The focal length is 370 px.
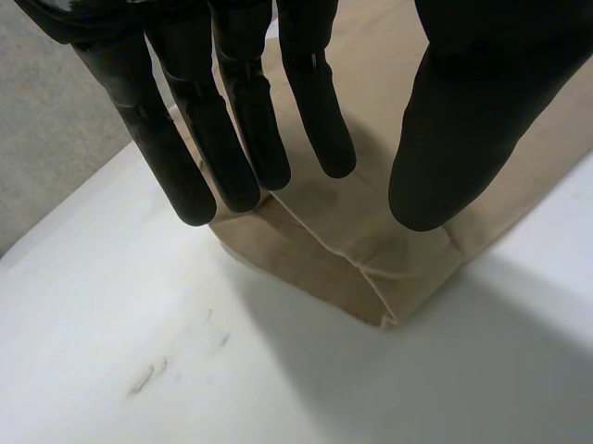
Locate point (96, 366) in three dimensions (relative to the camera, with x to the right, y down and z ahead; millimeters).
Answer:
(-122, 87, 220)

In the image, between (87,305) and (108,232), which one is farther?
(108,232)

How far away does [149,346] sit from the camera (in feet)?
0.67

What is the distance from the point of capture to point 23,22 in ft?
1.78

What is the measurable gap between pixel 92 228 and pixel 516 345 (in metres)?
0.43

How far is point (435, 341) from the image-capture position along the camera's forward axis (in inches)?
4.91

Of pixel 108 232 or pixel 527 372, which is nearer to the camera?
pixel 527 372

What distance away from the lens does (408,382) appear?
0.12 metres

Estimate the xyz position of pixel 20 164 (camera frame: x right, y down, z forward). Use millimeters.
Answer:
(-463, -102, 604)

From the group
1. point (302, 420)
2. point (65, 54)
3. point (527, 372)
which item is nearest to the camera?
point (527, 372)

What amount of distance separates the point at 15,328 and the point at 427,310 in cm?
37.9

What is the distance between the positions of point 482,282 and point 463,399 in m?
0.04

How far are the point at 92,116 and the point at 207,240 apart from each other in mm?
516

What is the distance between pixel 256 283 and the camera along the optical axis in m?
0.19

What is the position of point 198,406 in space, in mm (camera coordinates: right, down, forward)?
(-43, 80, 158)

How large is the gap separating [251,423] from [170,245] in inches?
6.60

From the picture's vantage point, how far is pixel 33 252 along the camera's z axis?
1.642ft

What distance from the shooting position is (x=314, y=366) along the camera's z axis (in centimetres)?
14.2

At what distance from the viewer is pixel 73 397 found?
21.1 centimetres

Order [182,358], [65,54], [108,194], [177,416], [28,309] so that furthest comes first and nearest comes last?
[65,54]
[108,194]
[28,309]
[182,358]
[177,416]

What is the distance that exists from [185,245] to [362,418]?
0.594 feet

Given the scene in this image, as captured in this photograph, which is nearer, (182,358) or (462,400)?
(462,400)

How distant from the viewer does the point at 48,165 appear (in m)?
0.62
